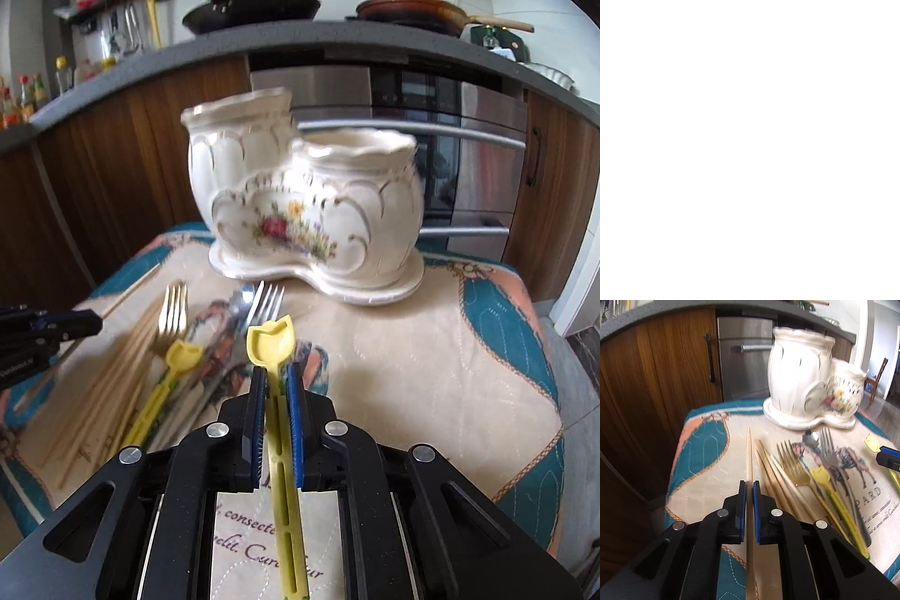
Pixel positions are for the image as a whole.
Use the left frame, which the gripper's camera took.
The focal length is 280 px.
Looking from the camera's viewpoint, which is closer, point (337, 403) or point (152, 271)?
point (337, 403)

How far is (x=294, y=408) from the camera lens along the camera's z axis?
90 mm

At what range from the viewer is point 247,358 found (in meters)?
0.183

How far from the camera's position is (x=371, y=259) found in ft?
0.556

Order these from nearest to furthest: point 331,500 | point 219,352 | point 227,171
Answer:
1. point 331,500
2. point 227,171
3. point 219,352

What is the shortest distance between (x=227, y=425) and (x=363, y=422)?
0.288 feet

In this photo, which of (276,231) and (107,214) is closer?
(276,231)

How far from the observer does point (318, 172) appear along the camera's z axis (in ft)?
0.489

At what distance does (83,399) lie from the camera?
156mm

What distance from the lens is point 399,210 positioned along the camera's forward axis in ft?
0.497

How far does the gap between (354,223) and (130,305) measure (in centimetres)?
21.3

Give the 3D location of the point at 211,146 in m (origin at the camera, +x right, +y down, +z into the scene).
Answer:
(-0.054, -0.098, 0.156)

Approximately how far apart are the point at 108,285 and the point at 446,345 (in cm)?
32.6

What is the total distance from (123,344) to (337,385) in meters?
0.170

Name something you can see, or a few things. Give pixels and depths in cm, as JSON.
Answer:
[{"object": "quilted cloth", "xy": [439, 351], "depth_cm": 16.9}, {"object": "yellow plastic spoon", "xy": [271, 344], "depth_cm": 13.3}, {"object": "holder", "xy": [310, 204], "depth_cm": 16.1}]

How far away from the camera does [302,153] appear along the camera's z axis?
151 millimetres

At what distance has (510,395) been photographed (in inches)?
5.30

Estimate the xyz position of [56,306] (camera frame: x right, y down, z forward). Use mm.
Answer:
(-512, 11, 436)
